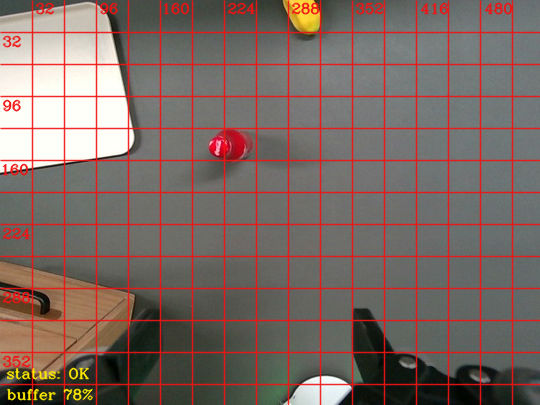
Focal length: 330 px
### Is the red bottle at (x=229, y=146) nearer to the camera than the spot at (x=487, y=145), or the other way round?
the red bottle at (x=229, y=146)

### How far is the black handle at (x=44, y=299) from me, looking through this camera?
554 mm

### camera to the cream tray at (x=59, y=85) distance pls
599 mm

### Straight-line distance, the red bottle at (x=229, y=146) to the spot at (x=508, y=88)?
525 mm

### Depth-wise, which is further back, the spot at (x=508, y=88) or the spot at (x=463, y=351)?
the spot at (x=463, y=351)

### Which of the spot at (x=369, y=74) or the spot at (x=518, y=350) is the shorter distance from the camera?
the spot at (x=369, y=74)

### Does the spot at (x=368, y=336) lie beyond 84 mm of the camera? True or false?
true

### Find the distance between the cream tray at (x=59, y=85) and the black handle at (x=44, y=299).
387 mm

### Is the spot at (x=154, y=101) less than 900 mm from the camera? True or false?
true

